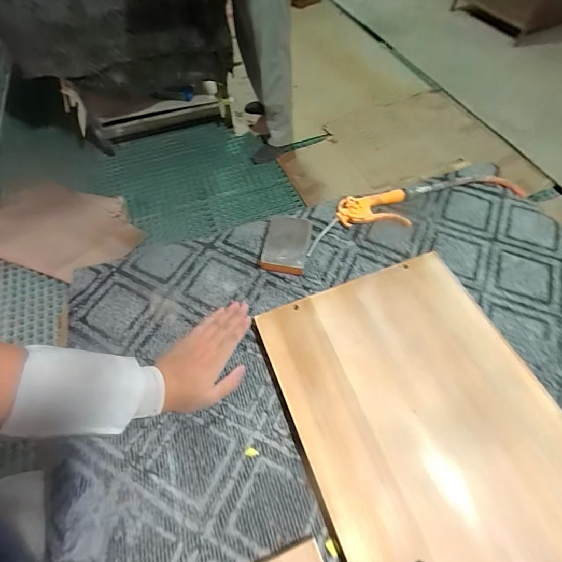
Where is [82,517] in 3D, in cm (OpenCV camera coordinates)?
(-22.4, 26.6, 34.7)

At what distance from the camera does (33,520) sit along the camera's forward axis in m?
0.426

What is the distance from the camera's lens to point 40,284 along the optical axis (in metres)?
1.494

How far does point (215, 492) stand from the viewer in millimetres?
368

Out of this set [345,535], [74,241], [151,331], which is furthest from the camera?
[74,241]

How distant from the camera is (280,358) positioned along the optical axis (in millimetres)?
436

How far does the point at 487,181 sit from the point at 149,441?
0.737 metres

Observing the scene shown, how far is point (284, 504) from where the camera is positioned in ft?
1.182

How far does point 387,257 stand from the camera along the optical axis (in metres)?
0.528

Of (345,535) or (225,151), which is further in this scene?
(225,151)

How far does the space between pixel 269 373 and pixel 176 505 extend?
0.609 feet

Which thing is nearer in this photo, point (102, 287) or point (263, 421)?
point (263, 421)

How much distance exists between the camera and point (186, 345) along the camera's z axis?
1.400 ft

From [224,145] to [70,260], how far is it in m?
1.154

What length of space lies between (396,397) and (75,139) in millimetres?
2665

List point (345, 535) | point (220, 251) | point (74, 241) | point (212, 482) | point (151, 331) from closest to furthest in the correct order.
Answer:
1. point (345, 535)
2. point (212, 482)
3. point (151, 331)
4. point (220, 251)
5. point (74, 241)

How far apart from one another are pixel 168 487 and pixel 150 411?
0.299 feet

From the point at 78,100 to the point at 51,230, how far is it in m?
0.756

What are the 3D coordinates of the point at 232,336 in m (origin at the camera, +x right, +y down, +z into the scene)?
(-0.070, 0.080, 0.440)

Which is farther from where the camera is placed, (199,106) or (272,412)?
(199,106)

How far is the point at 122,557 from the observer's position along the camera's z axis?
332 millimetres

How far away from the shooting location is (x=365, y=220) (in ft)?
1.859

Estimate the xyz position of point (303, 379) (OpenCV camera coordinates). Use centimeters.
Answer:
(3.1, 13.7, 42.6)
